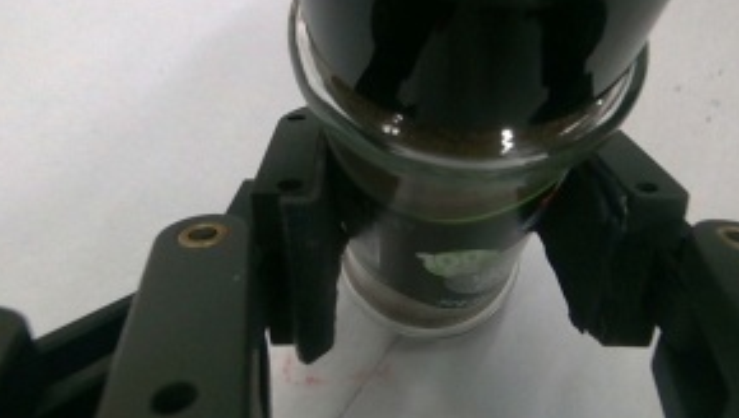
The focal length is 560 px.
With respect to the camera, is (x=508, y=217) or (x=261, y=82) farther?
(x=261, y=82)

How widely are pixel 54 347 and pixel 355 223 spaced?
0.04 meters

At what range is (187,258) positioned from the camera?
66 mm

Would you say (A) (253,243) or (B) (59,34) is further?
(B) (59,34)

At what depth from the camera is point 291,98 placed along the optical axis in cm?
15.9

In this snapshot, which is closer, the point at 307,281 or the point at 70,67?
the point at 307,281

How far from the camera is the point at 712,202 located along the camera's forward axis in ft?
0.47

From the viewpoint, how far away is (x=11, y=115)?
15.8 centimetres

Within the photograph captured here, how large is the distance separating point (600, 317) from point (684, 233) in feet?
0.05

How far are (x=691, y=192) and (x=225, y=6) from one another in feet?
0.49

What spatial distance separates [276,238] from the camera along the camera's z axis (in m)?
0.08

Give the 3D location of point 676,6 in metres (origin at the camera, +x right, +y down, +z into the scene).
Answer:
(0.101, -0.067, 0.174)

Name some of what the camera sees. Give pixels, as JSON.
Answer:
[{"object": "small glass jar", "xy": [465, 87]}]

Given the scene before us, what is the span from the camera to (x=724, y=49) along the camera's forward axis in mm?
166

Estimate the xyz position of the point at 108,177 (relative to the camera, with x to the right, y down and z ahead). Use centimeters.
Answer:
(-6.8, -0.8, 14.9)

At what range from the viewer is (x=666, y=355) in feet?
0.22

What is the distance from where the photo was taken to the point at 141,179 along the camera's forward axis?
14.8 centimetres

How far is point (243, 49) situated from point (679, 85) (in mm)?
132
